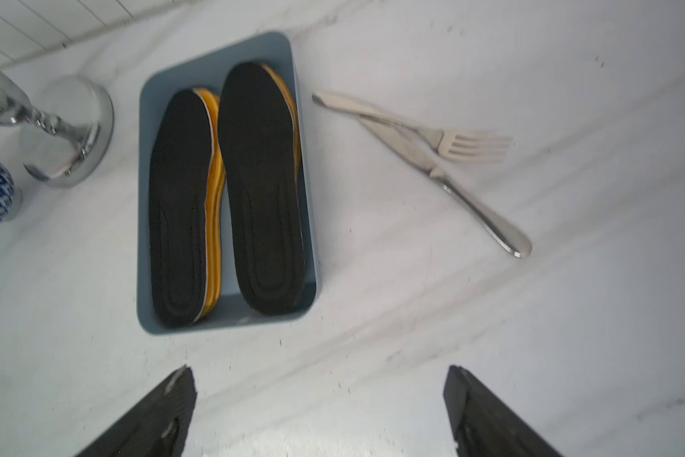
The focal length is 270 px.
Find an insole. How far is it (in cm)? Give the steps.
Position in the image: (256, 126)
Opposite edges: (252, 62), (273, 314)
Size in the image = √((273 − 252)² + (314 − 62)²) = 253 px
True size ≈ 24.0 cm
Distance from the camera = focal length × true size ÷ size in the image = 270 × 24.0 ÷ 253 = 25.6 cm
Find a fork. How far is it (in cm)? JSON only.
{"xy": [460, 144], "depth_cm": 25.2}
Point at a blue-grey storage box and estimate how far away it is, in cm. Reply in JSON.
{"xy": [267, 48], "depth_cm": 30.1}
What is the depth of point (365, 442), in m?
0.235
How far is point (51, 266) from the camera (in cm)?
36.3
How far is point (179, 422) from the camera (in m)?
0.083
